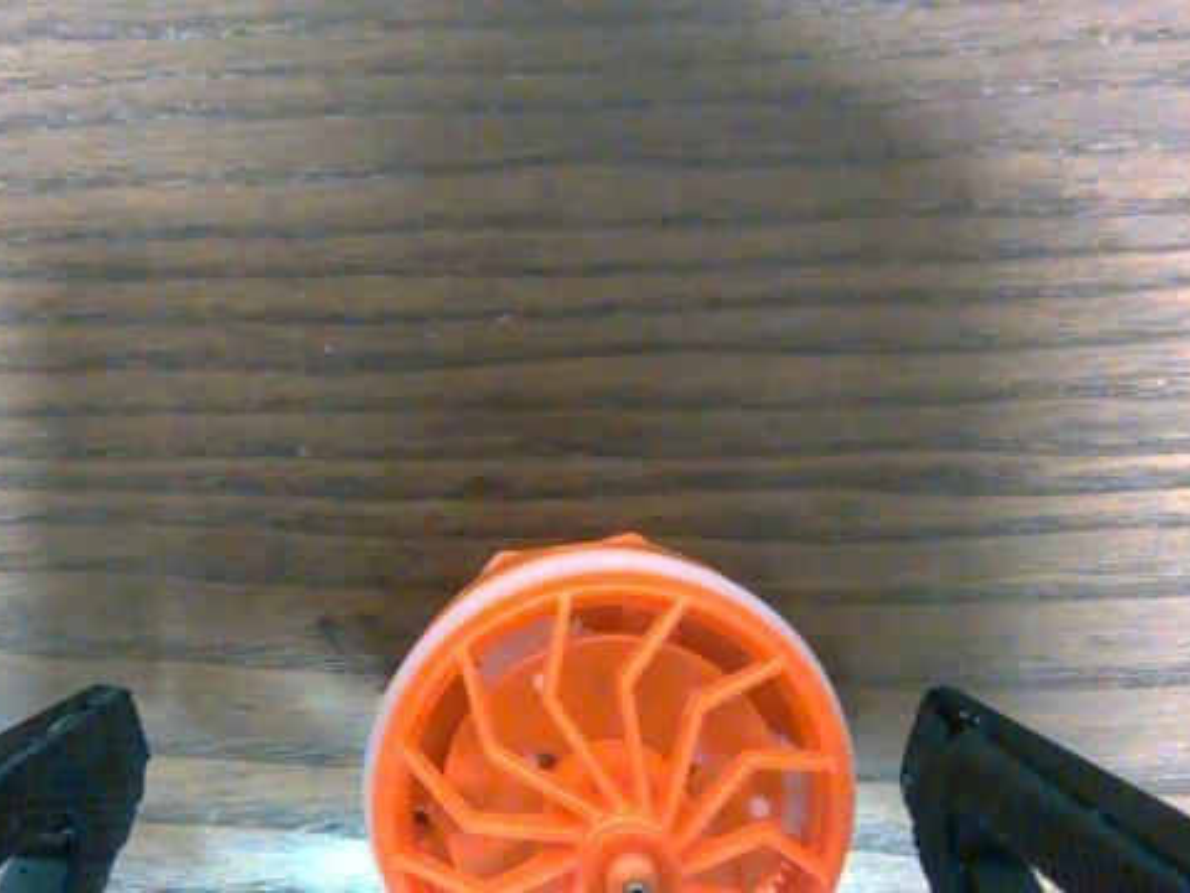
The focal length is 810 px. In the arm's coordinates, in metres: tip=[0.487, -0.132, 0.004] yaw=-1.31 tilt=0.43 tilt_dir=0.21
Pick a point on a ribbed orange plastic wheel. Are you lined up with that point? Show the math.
Ribbed orange plastic wheel: pixel (611, 747)
Going straight down, the gripper lands at: (502, 733)
Error right in the picture ≈ 0.011 m
Error up in the picture ≈ 0.003 m
Picture right, in the arm's axes = (cos(yaw), sin(yaw)) = (cos(-1.31), sin(-1.31)) = (0.258, -0.966)
Picture up, in the arm's axes = (-sin(yaw), cos(yaw)) = (0.966, 0.258)
Move = error right · picture right + error up · picture up = 0.011 · (0.258, -0.966) + 0.003 · (0.966, 0.258) = (0.006, -0.010) m
Target = tip + move = (0.487, -0.132) + (0.006, -0.010) = (0.493, -0.142) m
Length of the move = √(0.006² + (-0.010)²) = 0.012 m
Lined up (within 0.02 m)? 0.012 < 0.02, so yes
